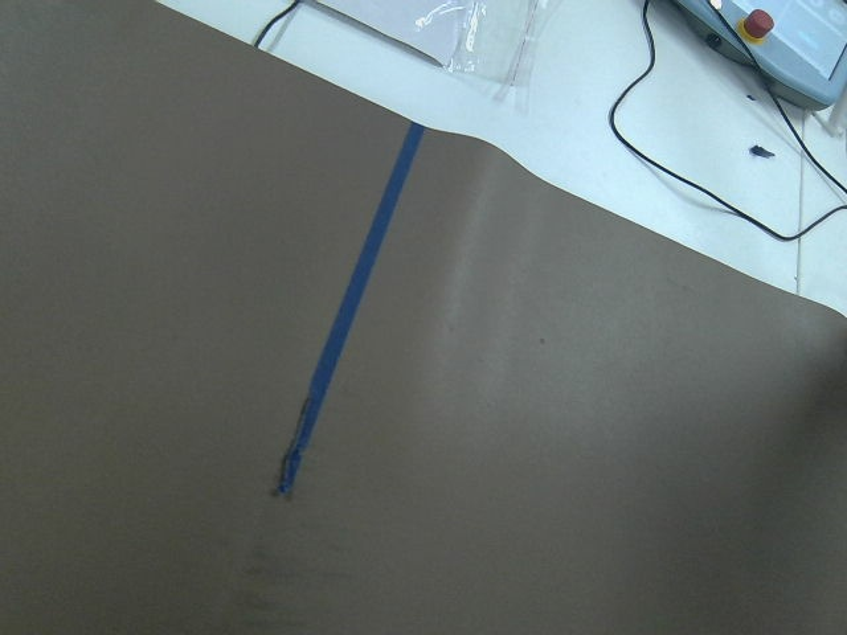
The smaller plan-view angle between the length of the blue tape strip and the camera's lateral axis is 73 degrees.
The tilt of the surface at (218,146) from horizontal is 0 degrees.
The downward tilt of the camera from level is 64 degrees.
